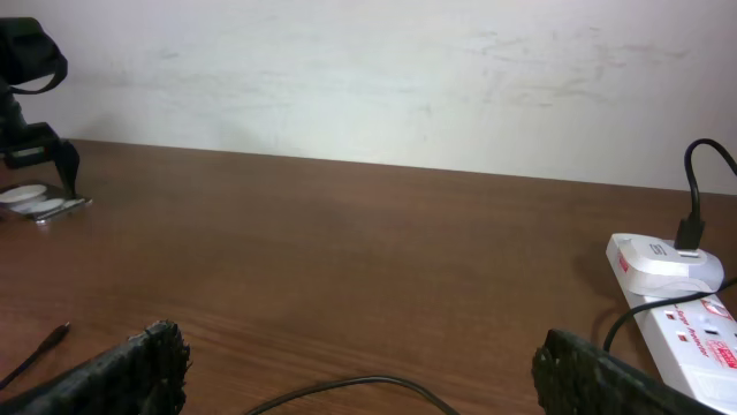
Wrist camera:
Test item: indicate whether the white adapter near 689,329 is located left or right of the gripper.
right

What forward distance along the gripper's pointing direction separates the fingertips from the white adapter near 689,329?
about 14.8 cm

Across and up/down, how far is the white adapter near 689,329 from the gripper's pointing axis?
right 24.6 cm; down 13.1 cm

